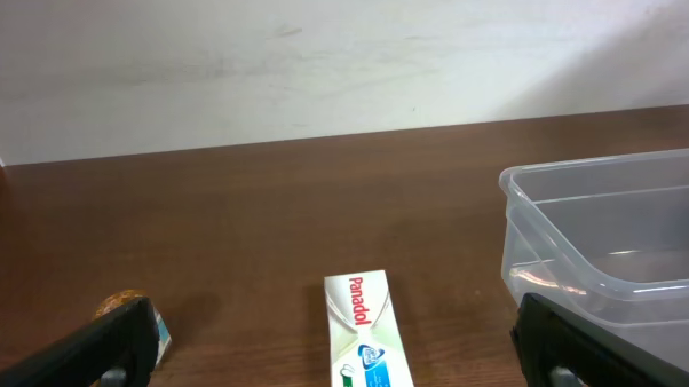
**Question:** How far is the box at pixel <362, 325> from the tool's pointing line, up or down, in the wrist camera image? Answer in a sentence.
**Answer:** Viewed through the wrist-mounted camera, the box at pixel <362, 325> is displaced vertically from the gripper's boresight by 5.1 in down.

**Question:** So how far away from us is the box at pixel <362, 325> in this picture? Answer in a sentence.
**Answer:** Seen from the camera, the box at pixel <362, 325> lies at a depth of 10.1 in.

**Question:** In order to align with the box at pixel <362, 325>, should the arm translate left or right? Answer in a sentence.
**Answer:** In the photo, the box at pixel <362, 325> is found to the right of the gripper.

